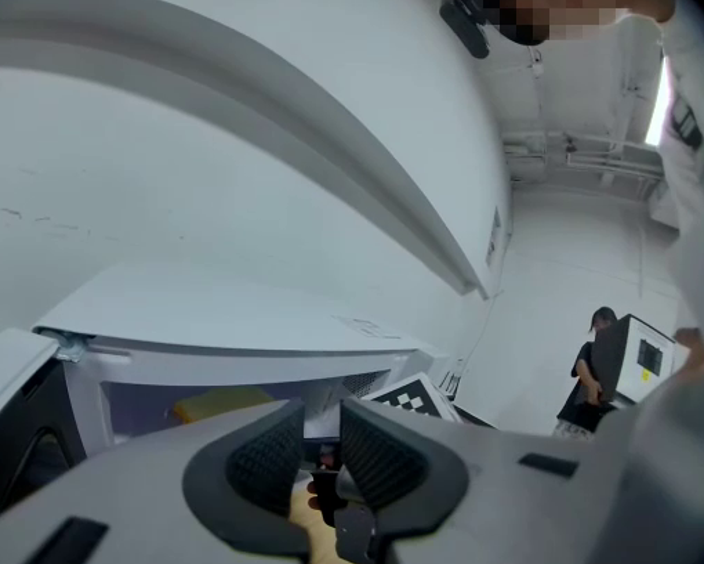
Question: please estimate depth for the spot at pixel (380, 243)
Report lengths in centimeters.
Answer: 94.4 centimeters.

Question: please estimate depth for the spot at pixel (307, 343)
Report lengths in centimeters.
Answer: 16.1 centimeters.

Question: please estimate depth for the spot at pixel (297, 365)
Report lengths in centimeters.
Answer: 14.9 centimeters.

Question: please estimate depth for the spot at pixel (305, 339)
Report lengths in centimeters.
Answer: 16.9 centimeters.

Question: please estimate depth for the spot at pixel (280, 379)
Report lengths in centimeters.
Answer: 14.1 centimeters.

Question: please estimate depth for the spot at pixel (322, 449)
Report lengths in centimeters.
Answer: 16.2 centimeters.

